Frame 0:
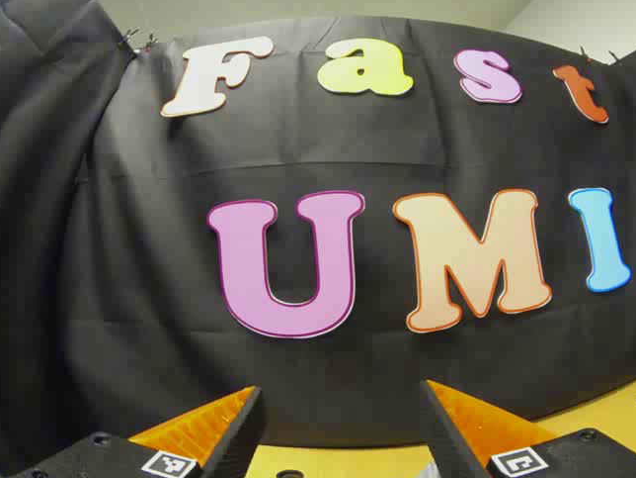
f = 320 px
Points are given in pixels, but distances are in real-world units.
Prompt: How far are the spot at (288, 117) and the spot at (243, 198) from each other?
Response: 22.5 cm.

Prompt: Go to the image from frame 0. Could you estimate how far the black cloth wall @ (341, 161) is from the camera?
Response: 61.5 cm.

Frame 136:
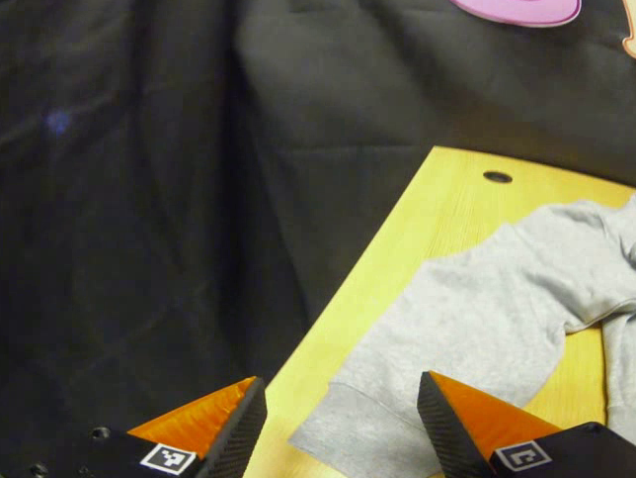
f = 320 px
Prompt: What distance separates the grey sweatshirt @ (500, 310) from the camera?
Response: 22.8 cm.

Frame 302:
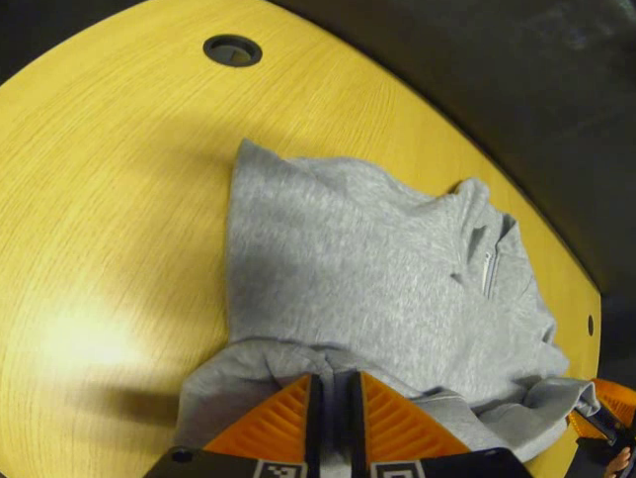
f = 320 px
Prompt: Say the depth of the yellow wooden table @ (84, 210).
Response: 14.1 cm.

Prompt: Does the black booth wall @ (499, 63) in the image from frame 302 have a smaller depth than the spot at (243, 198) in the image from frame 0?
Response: Yes.

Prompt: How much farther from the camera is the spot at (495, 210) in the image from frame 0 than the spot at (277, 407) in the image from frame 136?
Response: 38.6 cm.

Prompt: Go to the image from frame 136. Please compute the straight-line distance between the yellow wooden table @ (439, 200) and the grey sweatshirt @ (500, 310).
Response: 22.7 cm.

